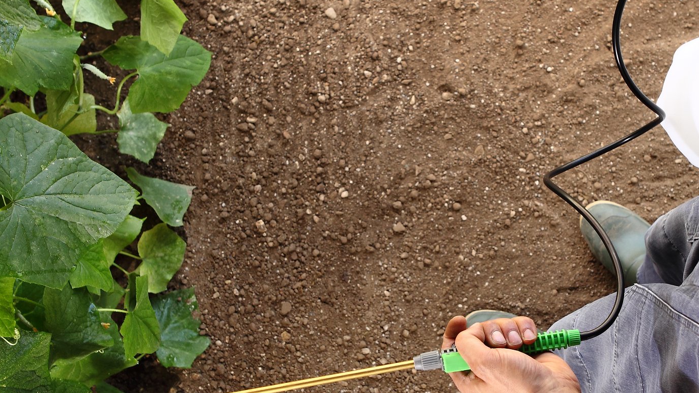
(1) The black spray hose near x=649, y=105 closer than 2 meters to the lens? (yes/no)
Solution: yes
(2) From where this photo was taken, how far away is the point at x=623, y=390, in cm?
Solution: 100.9 centimeters
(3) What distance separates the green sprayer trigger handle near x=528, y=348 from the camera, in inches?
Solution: 36.8 inches
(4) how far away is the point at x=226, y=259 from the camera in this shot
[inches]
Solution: 52.4 inches
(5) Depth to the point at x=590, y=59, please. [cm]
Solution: 135.8 centimeters
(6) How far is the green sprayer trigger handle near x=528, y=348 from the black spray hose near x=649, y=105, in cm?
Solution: 32.9 centimeters
